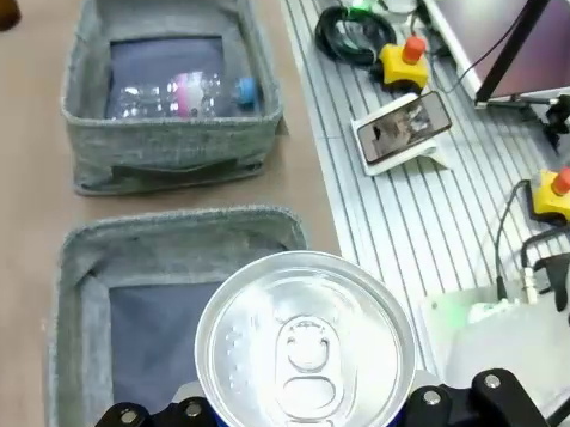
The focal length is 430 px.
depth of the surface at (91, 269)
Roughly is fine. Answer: 0.40m.
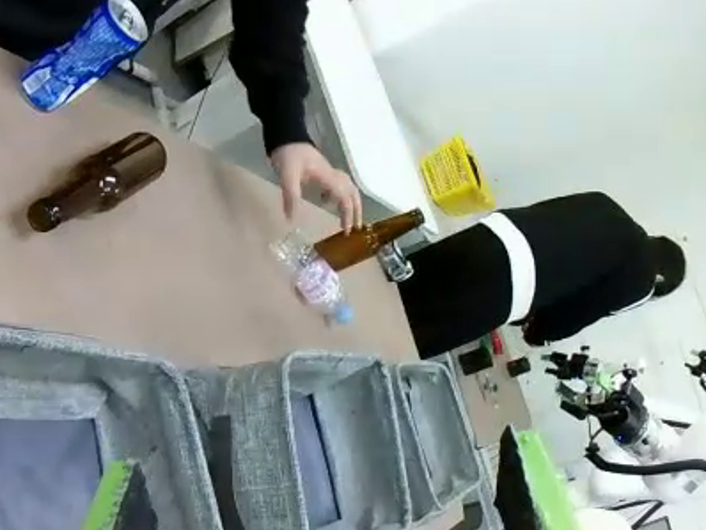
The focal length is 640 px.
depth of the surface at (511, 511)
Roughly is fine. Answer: 0.13m.
